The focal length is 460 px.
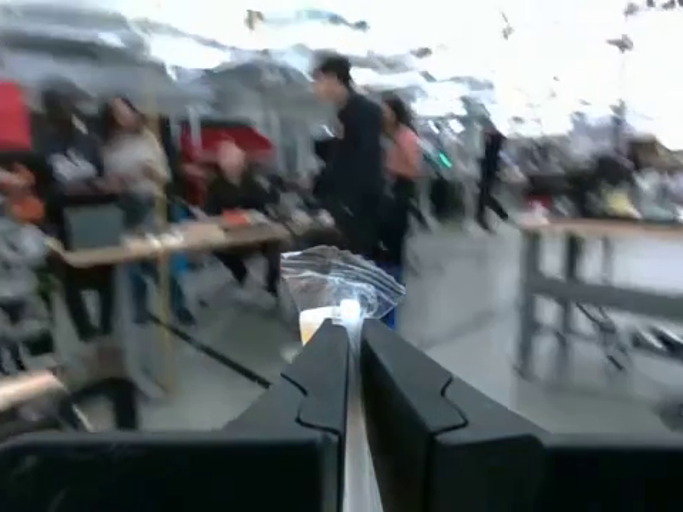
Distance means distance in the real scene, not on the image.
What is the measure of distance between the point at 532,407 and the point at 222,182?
2450mm

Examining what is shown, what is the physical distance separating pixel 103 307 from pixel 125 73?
280.2 cm

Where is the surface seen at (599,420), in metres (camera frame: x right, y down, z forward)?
(1.094, 0.701, 2.038)

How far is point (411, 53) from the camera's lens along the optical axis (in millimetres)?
4801

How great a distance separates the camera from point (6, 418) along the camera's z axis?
1.580 ft

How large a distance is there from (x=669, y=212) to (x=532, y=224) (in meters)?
0.588

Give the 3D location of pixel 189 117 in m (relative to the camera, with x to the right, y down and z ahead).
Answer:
(-1.563, -1.425, 4.623)

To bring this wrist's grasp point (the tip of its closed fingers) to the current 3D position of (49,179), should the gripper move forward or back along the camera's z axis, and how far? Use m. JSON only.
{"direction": "forward", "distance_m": 1.748}

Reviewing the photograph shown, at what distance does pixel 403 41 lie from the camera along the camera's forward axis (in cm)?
480.4

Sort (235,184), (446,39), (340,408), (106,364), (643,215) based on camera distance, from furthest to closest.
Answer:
(446,39) > (235,184) > (106,364) > (643,215) > (340,408)

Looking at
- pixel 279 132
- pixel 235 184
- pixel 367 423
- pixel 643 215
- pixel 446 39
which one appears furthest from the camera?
pixel 279 132

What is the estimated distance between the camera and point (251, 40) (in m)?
4.840

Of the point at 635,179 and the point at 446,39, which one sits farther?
the point at 446,39

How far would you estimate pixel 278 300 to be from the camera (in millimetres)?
3513

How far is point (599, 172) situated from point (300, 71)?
354.8 cm

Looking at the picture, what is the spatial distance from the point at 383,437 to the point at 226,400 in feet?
7.448

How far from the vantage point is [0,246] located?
171.1cm

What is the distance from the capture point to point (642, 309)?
6.684 feet

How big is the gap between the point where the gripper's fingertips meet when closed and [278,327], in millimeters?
3117

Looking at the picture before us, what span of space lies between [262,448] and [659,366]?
304.0cm

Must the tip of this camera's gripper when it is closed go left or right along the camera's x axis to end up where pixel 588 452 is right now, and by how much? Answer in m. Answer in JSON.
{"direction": "right", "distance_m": 0.017}

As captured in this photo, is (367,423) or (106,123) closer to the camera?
(367,423)

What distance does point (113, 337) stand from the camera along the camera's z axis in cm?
273.6

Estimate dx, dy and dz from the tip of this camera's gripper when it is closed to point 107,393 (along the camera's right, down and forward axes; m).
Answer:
(-0.282, 0.145, 0.418)

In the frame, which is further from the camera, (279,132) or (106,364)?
(279,132)

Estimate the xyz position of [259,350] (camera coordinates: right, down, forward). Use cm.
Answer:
(-50.4, 57.6, 277.5)

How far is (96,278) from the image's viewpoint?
7.944ft
